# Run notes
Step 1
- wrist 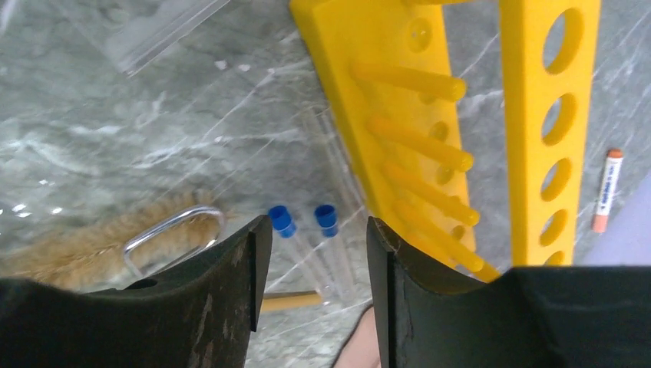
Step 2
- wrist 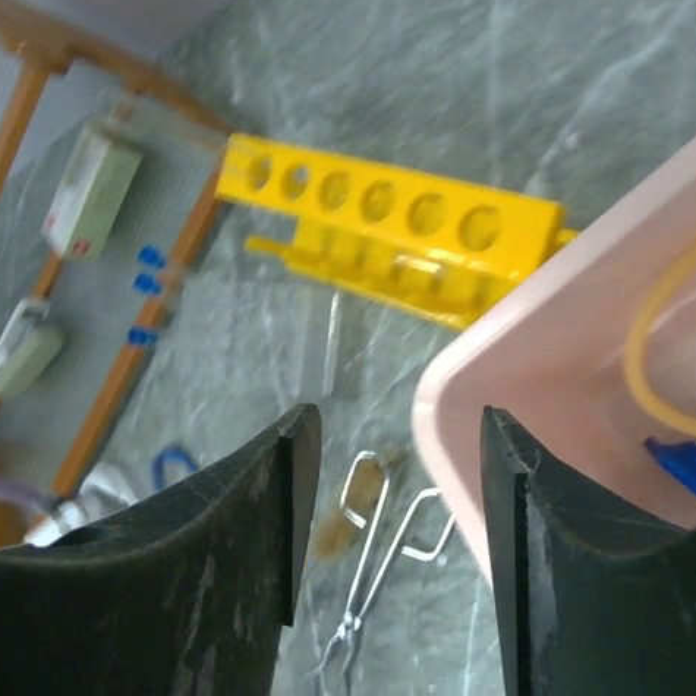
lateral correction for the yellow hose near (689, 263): Right
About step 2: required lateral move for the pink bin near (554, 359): Right
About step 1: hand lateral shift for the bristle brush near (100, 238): Left: 99 millimeters
